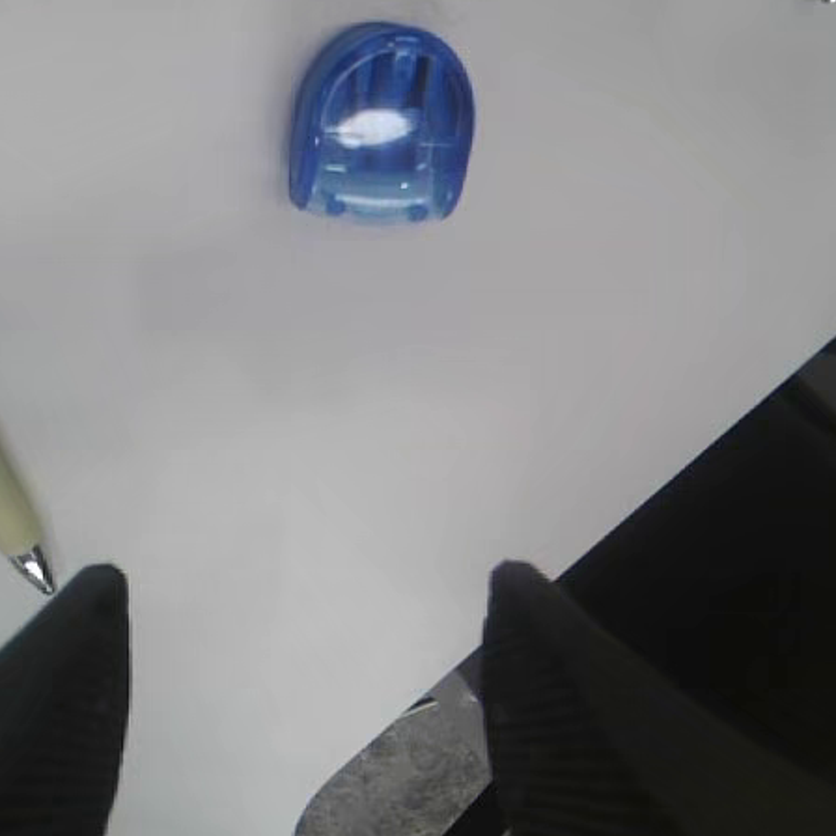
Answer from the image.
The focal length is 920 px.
Prompt: Figure out whether the blue translucent pencil sharpener @ <385, 107> lies left or right of the hand. Use a full sentence.
Response: In the photo, the blue translucent pencil sharpener @ <385, 107> is found to the right of the gripper.

Prompt: Say whether I should move up or down, in my camera's view, to point at the blue translucent pencil sharpener @ <385, 107>. Use a full sentence.
Response: To line up on the blue translucent pencil sharpener @ <385, 107>, the camera view shows the gripper should go up.

Prompt: How far forward along the gripper's pointing direction does the blue translucent pencil sharpener @ <385, 107> sit relative to the gripper's fingertips? Use a full sentence.
Response: Looking down the gripper's axis, the fingertips are behind the blue translucent pencil sharpener @ <385, 107> by 9.1 cm.

